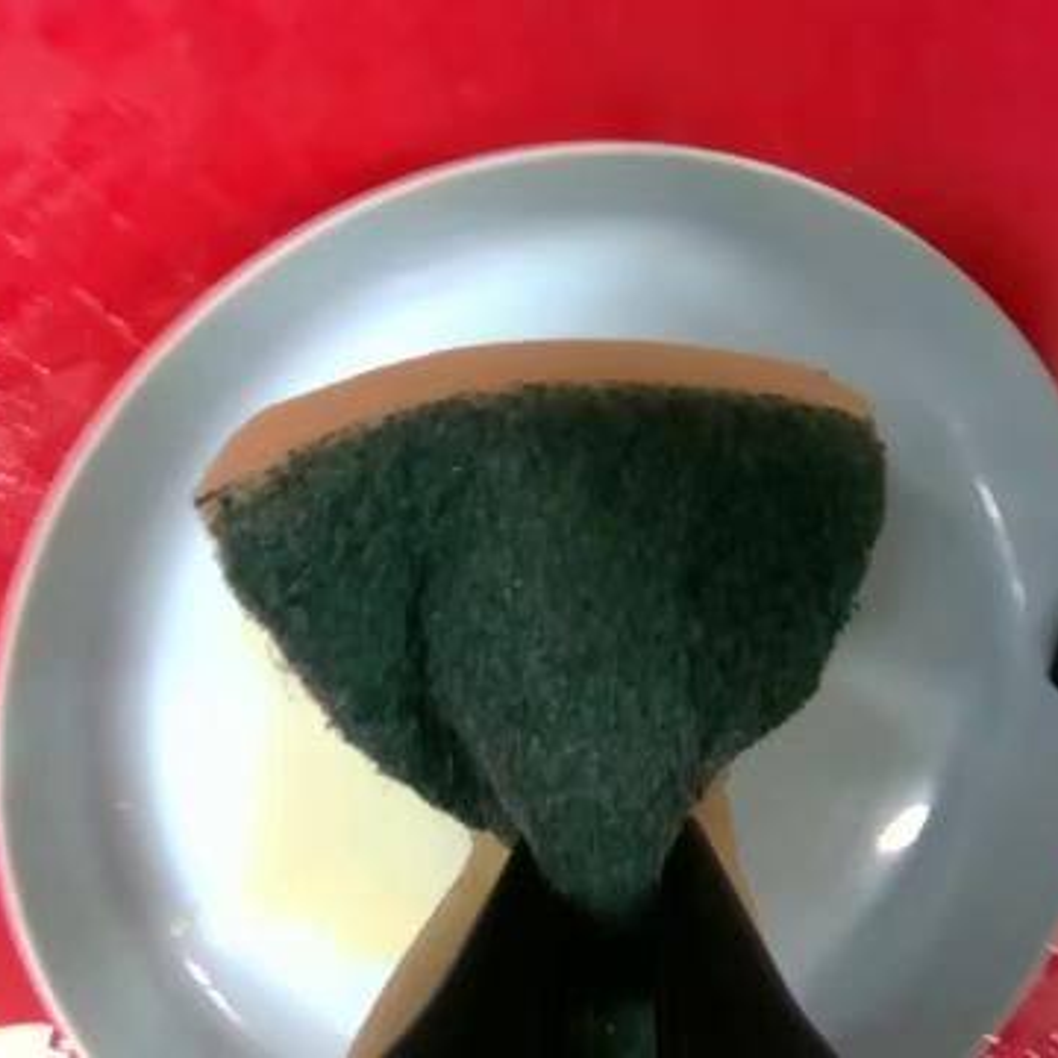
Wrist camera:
Prompt: The green sponge width?
Response: 4.1 centimetres

Prompt: What's the depth of the green sponge in this frame?
Response: 7.5 centimetres

